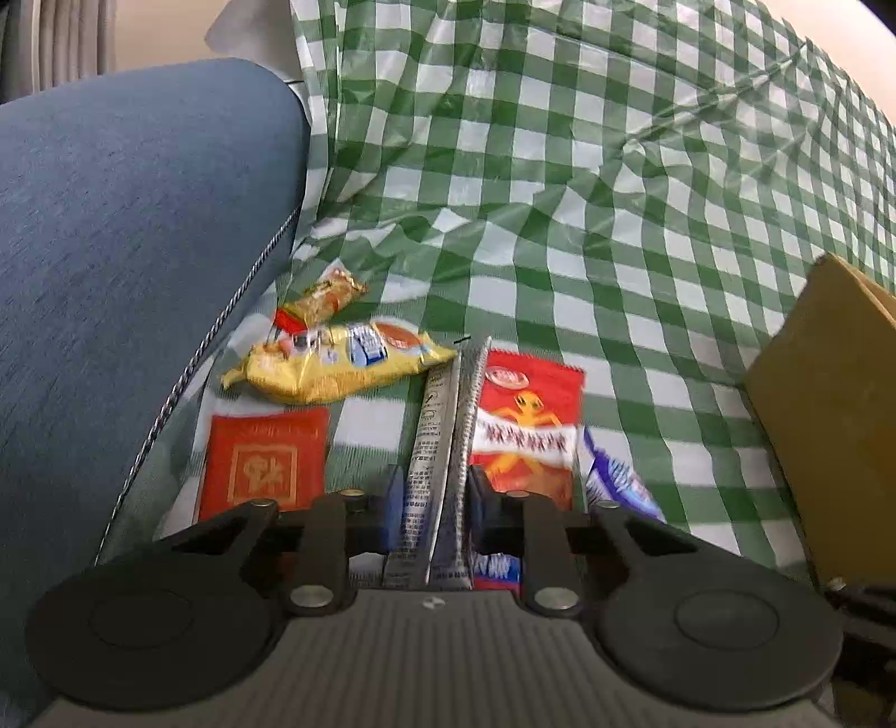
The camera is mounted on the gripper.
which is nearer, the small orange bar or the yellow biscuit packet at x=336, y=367 The yellow biscuit packet.
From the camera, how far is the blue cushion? 10.3 cm.
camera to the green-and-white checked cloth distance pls 33.5 cm.
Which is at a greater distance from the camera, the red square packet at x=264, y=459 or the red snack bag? The red snack bag.
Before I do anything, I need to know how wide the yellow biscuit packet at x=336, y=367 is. 3.6 cm.
